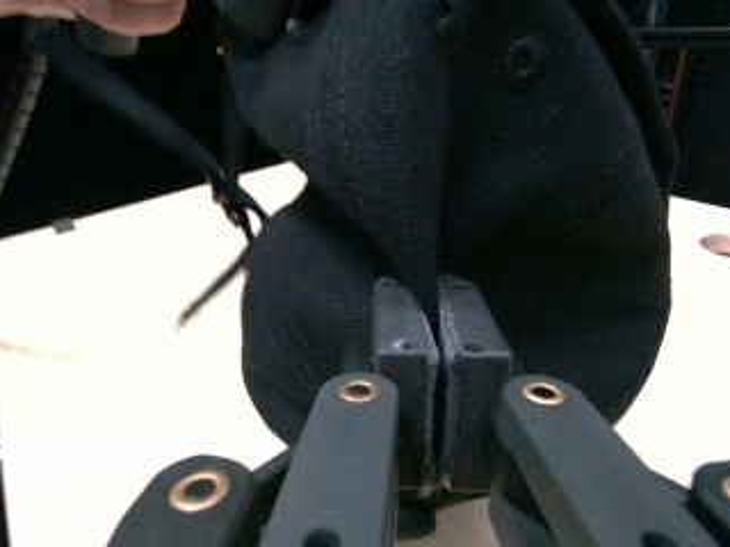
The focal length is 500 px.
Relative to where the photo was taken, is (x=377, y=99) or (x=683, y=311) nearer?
(x=377, y=99)

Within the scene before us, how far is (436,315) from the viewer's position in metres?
0.093

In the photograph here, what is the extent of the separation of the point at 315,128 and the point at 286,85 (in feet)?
0.137

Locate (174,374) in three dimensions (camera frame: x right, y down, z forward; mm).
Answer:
(-123, 66, 322)

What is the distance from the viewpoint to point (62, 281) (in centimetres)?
46.0

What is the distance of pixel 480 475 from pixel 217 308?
33.7 centimetres

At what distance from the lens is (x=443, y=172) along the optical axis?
9.5 cm

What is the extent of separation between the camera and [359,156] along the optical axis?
0.090m

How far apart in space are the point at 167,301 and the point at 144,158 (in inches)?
36.06

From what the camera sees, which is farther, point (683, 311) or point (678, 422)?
point (683, 311)

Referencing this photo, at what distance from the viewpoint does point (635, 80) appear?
11.9cm

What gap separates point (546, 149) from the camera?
9.1 cm

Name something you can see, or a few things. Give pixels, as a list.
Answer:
- thin black strap (220, 192)

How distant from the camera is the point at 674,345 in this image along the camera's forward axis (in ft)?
0.991

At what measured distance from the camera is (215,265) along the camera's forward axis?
1.500ft

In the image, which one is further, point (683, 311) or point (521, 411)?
point (683, 311)

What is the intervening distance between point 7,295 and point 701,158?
184.9cm

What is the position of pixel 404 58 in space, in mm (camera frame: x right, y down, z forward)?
(7, -36, 83)
